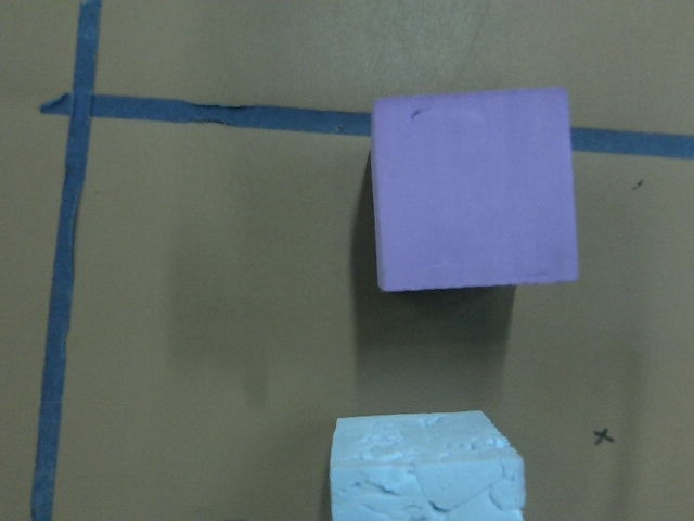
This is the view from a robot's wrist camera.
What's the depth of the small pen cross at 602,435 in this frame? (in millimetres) 206 millimetres
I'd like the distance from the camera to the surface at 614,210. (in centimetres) 20.8 centimetres
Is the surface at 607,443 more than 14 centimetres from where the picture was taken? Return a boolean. True
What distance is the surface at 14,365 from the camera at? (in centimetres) 21.1 centimetres
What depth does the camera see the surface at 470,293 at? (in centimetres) 20.9 centimetres
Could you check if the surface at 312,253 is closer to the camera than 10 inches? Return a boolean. True
